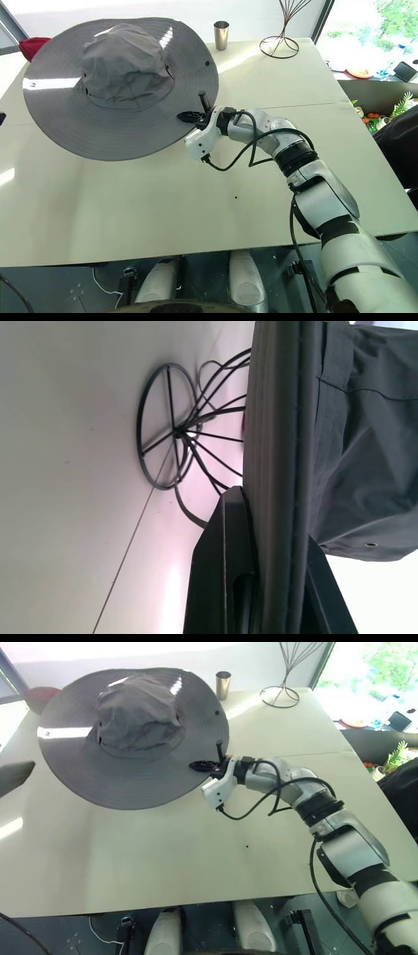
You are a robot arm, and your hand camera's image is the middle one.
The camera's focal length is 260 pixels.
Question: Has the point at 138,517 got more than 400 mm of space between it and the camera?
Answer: No

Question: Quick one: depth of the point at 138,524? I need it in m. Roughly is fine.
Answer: 0.25 m

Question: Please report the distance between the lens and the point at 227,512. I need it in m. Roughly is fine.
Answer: 0.07 m

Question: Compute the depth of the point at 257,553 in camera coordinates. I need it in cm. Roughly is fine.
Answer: 6 cm

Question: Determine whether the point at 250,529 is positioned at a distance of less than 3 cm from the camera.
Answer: No

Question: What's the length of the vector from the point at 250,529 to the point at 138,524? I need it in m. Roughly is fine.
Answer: 0.20 m

